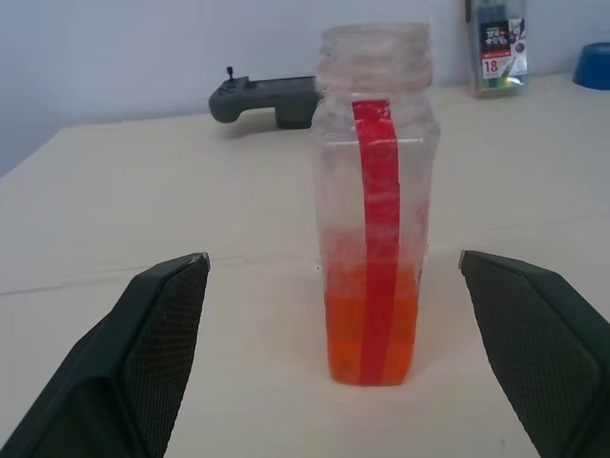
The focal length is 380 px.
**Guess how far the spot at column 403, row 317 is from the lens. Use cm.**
16.7 centimetres

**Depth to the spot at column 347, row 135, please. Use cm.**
12.9 centimetres

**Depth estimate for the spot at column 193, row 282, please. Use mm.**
91 millimetres

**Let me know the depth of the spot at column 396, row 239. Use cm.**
14.6 centimetres

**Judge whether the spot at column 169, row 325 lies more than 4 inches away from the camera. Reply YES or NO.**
NO

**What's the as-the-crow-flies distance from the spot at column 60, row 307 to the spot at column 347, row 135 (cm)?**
24.0 centimetres

